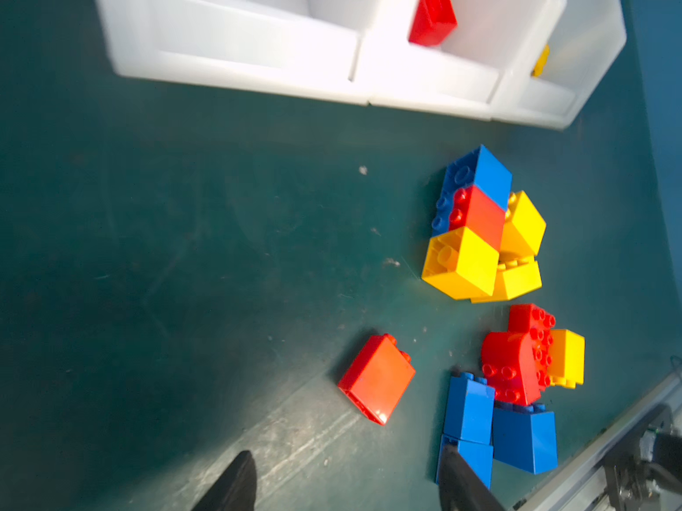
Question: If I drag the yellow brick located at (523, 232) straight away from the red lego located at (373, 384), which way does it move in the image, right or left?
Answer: Right.

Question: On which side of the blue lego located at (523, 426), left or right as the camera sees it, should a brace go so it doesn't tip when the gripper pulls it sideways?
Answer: Left.

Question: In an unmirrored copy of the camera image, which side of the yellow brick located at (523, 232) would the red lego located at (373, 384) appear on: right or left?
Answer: Left.

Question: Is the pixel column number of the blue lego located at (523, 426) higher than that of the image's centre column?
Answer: Yes.

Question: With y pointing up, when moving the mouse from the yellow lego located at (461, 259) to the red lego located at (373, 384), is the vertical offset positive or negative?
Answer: Negative.

